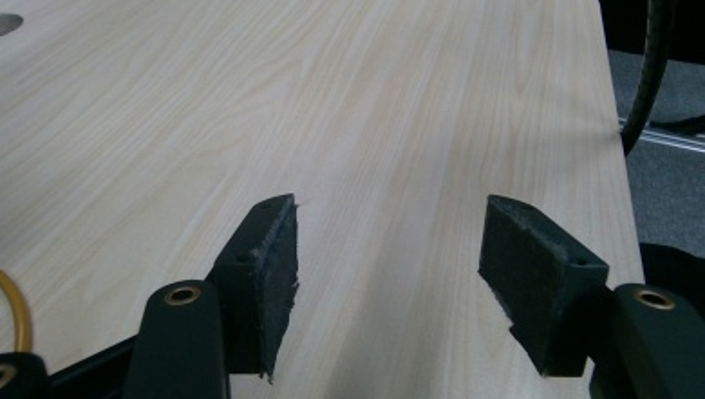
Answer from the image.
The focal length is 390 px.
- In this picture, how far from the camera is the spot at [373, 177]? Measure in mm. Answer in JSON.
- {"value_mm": 231}
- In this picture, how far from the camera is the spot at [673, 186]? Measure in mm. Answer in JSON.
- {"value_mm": 1084}
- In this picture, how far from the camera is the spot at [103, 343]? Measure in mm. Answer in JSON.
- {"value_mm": 169}
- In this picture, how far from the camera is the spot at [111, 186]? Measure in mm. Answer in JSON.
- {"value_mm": 227}
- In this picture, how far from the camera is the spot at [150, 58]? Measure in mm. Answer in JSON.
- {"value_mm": 313}
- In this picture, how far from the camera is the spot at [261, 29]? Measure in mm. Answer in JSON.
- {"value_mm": 342}
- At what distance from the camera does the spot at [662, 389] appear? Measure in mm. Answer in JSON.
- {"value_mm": 50}
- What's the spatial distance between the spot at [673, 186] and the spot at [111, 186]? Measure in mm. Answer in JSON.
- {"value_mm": 1348}
